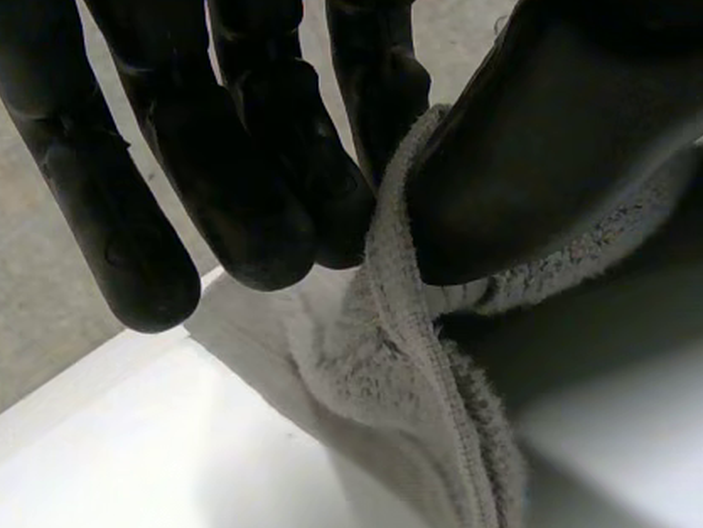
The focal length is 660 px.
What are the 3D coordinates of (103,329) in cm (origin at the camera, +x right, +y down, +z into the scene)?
(-22.3, 5.9, 59.0)

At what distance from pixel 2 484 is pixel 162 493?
18.6 cm

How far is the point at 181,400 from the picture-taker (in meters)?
0.38

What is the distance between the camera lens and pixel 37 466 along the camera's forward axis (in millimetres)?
403

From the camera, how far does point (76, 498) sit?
0.33m

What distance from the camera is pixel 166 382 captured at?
41.5 cm

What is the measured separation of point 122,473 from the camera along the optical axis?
0.33 meters

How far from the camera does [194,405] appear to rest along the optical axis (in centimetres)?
35.8

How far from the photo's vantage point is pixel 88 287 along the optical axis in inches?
22.94

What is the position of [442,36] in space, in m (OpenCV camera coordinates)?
(0.089, -0.221, 0.666)

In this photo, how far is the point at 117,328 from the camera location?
593mm

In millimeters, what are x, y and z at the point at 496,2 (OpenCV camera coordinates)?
(144, -259, 681)

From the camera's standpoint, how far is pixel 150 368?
454mm
